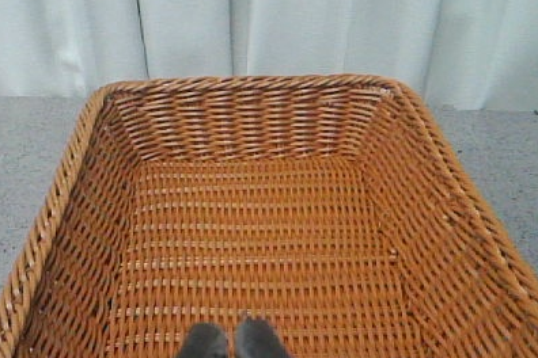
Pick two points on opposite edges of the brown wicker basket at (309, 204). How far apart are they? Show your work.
True size ≈ 24.3 cm
Edge pixels: (16, 264), (528, 266)
Size in the image = √((528 − 16)² + (266 − 264)²) = 512 px
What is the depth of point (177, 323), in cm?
36.5
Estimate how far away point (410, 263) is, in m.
0.394
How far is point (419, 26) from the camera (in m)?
0.611
